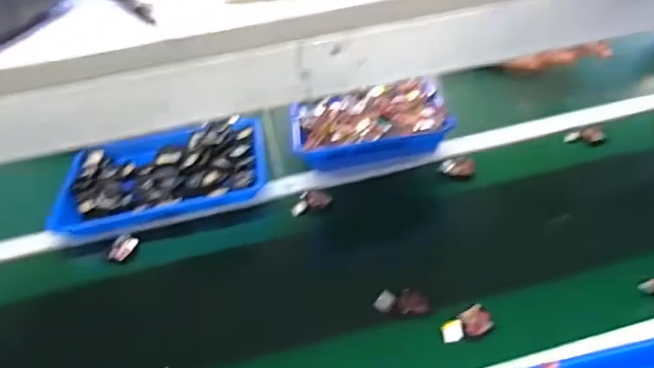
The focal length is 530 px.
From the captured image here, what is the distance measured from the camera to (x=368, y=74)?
34.3 centimetres

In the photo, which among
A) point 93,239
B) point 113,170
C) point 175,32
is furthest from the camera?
point 113,170

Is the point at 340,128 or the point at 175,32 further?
the point at 340,128

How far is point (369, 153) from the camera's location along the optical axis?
81.1cm

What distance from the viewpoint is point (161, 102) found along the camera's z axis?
0.350m

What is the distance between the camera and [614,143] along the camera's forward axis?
0.837 m

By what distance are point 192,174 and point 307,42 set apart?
579 millimetres

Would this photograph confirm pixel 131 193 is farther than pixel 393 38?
Yes

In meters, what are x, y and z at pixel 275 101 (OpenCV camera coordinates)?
(-0.033, -0.053, 0.351)

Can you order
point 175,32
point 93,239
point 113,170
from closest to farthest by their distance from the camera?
point 175,32, point 93,239, point 113,170

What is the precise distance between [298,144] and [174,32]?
1.596ft

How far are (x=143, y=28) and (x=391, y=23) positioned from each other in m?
0.147

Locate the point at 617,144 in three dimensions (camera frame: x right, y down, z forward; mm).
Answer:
(464, -63, 830)

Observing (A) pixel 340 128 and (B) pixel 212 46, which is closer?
(B) pixel 212 46

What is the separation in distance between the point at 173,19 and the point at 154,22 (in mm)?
11

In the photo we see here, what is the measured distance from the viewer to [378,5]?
326 mm

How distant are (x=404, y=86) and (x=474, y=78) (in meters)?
0.358

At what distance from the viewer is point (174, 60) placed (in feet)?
1.070

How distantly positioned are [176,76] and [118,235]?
1.768ft

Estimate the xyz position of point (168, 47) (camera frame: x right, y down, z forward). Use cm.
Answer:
(-9.1, -7.8, 31.8)

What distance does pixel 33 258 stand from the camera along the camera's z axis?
2.628ft

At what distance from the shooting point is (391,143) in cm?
80.6

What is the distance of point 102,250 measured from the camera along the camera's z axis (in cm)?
80.2
